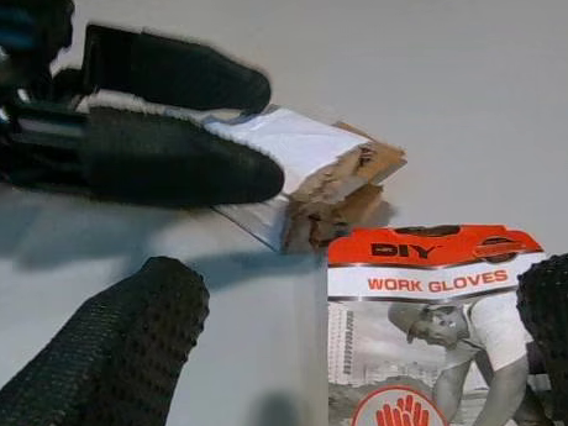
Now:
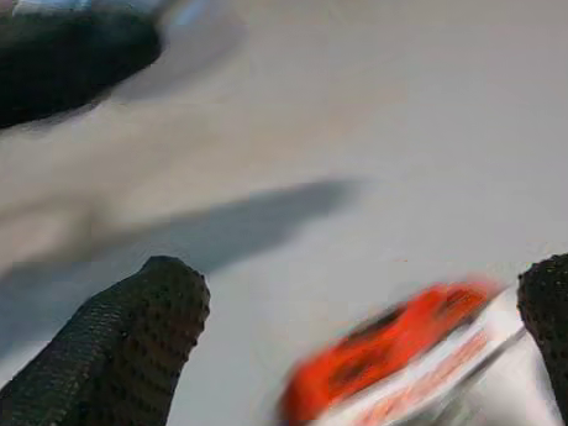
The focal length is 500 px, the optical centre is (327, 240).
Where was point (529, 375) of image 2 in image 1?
hidden
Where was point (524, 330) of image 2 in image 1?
hidden
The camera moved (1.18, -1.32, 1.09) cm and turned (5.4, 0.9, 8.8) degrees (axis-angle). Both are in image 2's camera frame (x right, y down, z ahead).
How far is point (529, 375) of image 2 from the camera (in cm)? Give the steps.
In image 1: hidden, so can't triangulate
Estimated depth ≈ 11.8 cm
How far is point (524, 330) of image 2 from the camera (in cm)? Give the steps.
In image 1: hidden, so can't triangulate
Estimated depth ≈ 12.8 cm
